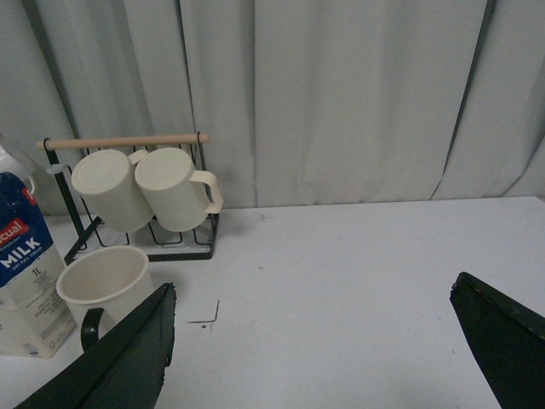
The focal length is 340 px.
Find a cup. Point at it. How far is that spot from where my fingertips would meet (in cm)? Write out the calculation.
Where the fingertips would meet: at (299, 284), depth ≈ 10.0 cm
Cup: at (171, 185), depth ≈ 42.2 cm
Ahead = object depth - fingertip depth = 42.2 - 10.0 = 32.2 cm
Right of the fingertips ≈ -13.4 cm
Down from the fingertips ≈ -5.2 cm
Total distance = √(ahead² + right² + down²) = √(32.2² + (-13.4)² + (-5.2)²) = 35.3 cm
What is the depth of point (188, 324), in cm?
41.4
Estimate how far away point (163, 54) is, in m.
0.464
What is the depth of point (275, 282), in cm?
47.4
